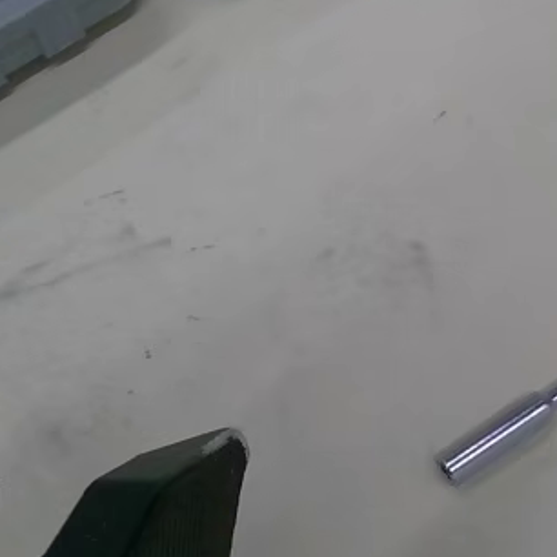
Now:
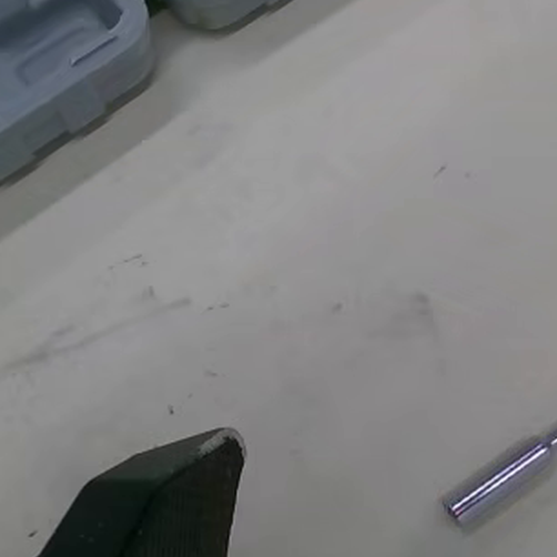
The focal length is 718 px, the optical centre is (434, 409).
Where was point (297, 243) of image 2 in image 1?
[287, 183]
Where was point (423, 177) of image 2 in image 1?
[422, 120]
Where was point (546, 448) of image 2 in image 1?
[547, 405]
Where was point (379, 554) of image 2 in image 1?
[367, 512]
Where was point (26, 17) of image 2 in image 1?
out of view
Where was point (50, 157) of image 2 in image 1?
[24, 83]
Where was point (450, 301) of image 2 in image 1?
[448, 250]
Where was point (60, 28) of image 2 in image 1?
out of view
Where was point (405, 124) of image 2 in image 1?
[404, 65]
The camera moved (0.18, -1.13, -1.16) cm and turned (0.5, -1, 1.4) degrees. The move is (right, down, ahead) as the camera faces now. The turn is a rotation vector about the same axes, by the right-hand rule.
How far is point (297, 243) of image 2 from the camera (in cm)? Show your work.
In image 1: (287, 183)
Lens distortion: small
Without the rotation = (287, 183) rotated by (-0.5, 1, -1.4) degrees = (295, 194)
Parallax in y = 194 - 243 = -49 px
Pixels from centre = 194 - 409 = -215 px
Depth = (focal length * move down - pixels from centre * move ahead) / parallax = (718 * (-1.13) - (-215) * (-1.16)) / (-49) = (-811.34 - 249.4) / (-49) = -1060.74 / (-49) = 21.6 cm
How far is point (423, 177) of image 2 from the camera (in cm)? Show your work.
In image 1: (422, 120)
Lens distortion: small
Without the rotation = (422, 120) rotated by (-0.5, 1, -1.4) degrees = (428, 128)
Parallax in y = 128 - 177 = -49 px
Pixels from centre = 128 - 409 = -281 px
Depth = (focal length * move down - pixels from centre * move ahead) / parallax = (718 * (-1.13) - (-281) * (-1.16)) / (-49) = (-811.34 - 325.96) / (-49) = -1137.3 / (-49) = 23.2 cm
